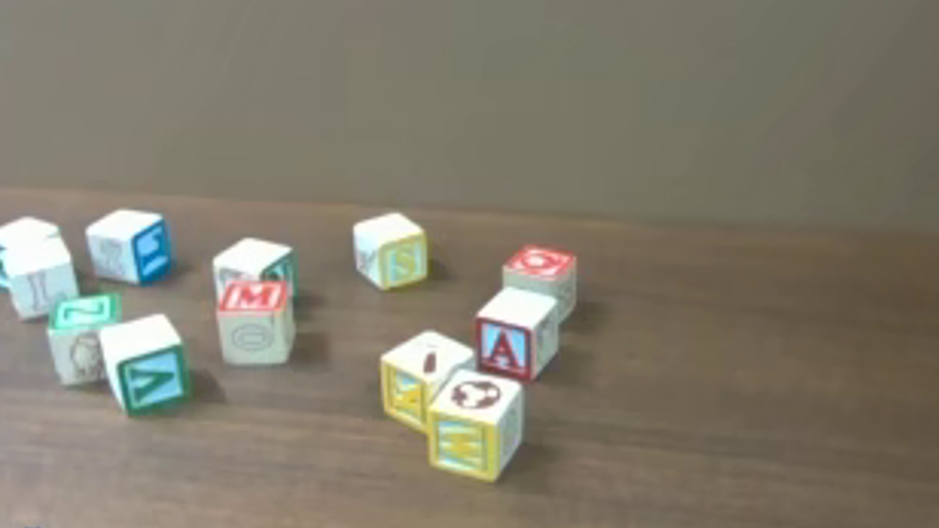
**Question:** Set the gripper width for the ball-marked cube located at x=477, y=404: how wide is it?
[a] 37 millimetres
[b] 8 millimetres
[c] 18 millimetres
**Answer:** a

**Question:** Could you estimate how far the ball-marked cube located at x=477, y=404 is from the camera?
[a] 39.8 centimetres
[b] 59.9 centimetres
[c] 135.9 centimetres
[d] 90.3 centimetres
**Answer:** a

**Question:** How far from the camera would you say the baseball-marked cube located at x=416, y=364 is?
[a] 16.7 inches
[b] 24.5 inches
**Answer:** a

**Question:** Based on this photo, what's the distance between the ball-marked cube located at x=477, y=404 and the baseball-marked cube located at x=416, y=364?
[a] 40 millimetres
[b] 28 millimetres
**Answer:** a

